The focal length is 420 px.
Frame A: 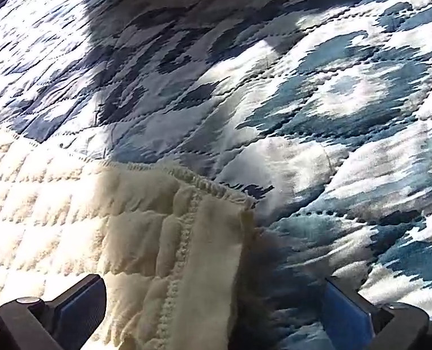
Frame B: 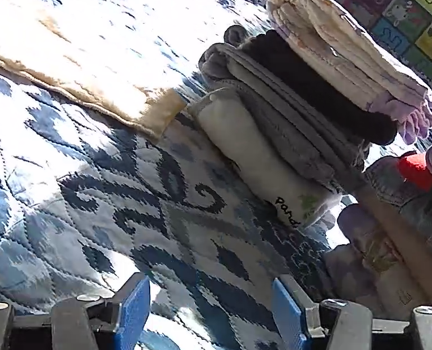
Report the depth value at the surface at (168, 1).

79.8 centimeters

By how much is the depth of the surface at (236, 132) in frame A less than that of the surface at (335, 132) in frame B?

26.3 centimeters

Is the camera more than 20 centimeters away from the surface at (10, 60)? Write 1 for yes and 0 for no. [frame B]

1

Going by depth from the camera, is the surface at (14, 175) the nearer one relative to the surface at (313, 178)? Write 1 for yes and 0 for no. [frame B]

1

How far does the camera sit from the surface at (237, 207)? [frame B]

46.2 centimeters

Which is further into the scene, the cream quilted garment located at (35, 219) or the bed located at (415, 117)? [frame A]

the cream quilted garment

